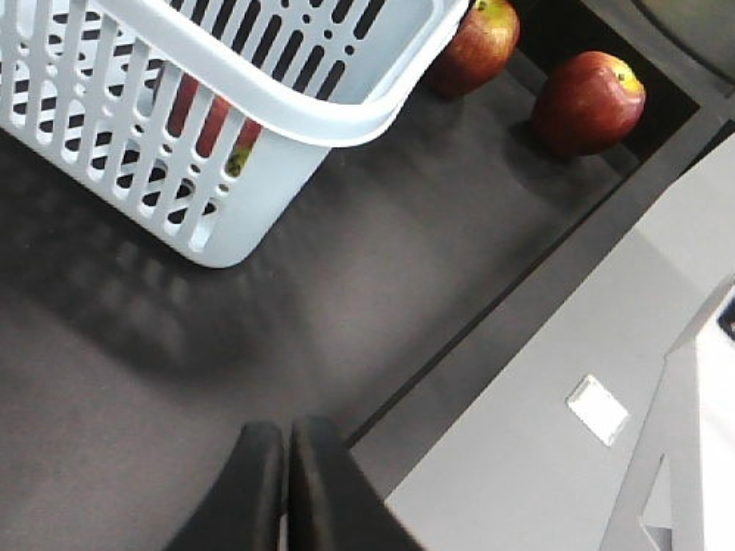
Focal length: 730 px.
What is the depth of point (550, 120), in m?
0.590
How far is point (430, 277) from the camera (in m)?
0.479
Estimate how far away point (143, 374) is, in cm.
35.7
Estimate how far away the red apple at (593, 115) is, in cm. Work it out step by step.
Real size ≈ 7.6 cm
Edge pixels: (557, 67), (614, 143)
Size in the image = √((614 - 557)² + (143 - 67)²) = 95 px
Distance from the camera = focal length × real size / size in the image = 730 × 7.6 / 95 = 58.4 cm
